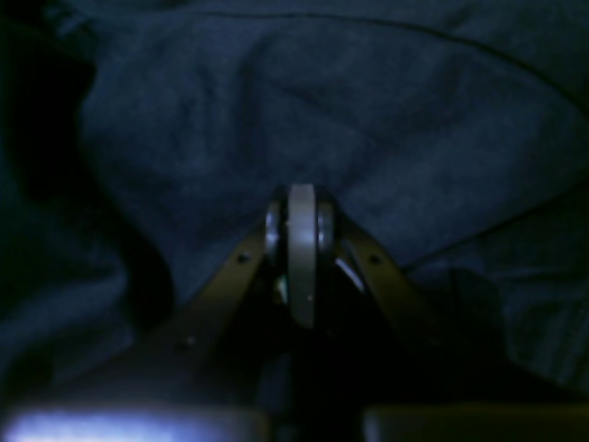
**Question:** How far into the scene is the surface at 350,66, counting from the camera?
**Answer:** 5 inches.

**Question:** Which is nearer in depth, the surface at 292,267 or the fabric at 341,111?
**Answer:** The surface at 292,267.

**Question:** What depth does the camera see the surface at 404,79 at?
**Answer:** 5 inches.

**Question:** how far apart the surface at 292,267 and the surface at 404,79
**Answer:** 3 inches.

